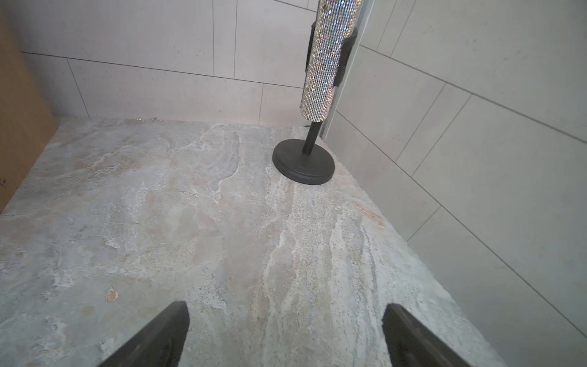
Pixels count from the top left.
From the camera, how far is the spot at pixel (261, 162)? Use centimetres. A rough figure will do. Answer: About 36 centimetres.
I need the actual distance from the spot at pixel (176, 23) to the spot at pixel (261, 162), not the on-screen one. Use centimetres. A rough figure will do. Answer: About 24 centimetres.
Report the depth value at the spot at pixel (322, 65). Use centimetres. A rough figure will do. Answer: About 27 centimetres.
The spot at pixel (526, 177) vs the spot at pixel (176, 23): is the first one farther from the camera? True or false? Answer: False.
